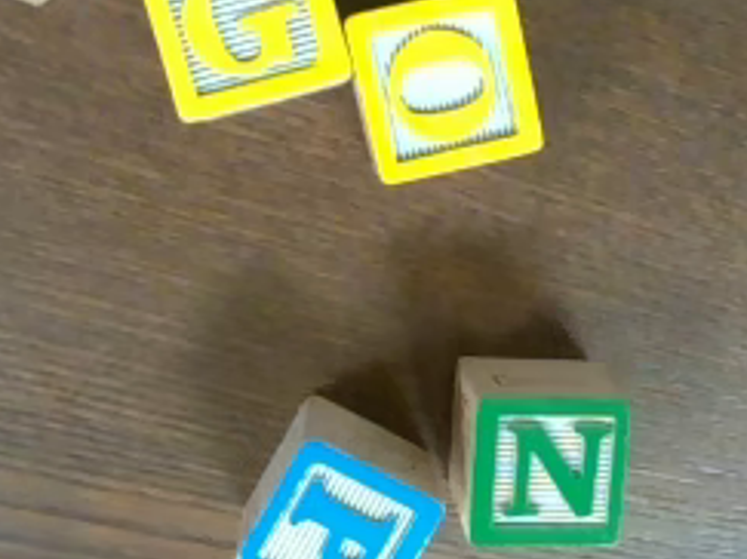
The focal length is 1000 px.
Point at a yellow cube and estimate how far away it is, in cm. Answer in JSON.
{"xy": [444, 87], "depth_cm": 17.6}
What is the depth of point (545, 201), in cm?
21.2
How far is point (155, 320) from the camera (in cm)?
20.5
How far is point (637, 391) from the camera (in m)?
0.22
